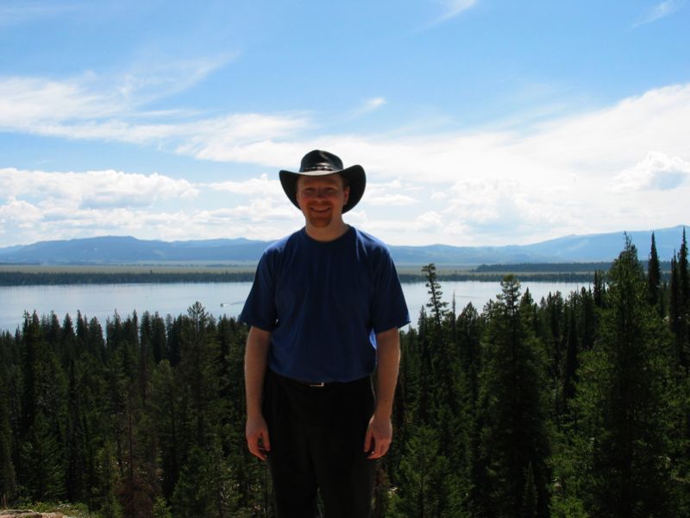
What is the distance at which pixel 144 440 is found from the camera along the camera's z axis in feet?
128

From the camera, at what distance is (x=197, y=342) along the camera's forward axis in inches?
1599

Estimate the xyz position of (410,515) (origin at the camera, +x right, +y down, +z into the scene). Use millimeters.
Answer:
(2427, 9439, 22422)

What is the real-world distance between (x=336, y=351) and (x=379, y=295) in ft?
1.42

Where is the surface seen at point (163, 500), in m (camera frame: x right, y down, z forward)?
(-7.66, 10.17, 25.70)

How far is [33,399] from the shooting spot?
46594mm

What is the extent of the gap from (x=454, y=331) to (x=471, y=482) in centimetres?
1794

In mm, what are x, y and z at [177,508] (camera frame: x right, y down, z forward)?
(-7951, 11835, 28891)

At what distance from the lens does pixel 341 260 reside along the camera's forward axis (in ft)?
12.4

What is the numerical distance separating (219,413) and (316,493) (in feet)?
125

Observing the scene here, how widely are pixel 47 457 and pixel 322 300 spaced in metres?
42.7

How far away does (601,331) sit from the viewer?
16141mm

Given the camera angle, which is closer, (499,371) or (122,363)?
(499,371)

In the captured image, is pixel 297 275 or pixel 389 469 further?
pixel 389 469

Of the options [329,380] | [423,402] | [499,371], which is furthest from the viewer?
[423,402]

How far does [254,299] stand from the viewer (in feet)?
12.9

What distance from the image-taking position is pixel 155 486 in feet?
111

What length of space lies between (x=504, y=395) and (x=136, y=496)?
17759 mm

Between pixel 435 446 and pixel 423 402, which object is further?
pixel 423 402

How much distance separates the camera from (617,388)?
15.2 m

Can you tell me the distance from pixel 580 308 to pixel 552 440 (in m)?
61.3

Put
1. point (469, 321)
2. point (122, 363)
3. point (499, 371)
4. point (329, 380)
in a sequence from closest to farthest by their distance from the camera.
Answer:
point (329, 380), point (499, 371), point (469, 321), point (122, 363)

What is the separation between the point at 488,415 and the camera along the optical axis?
75.6 feet
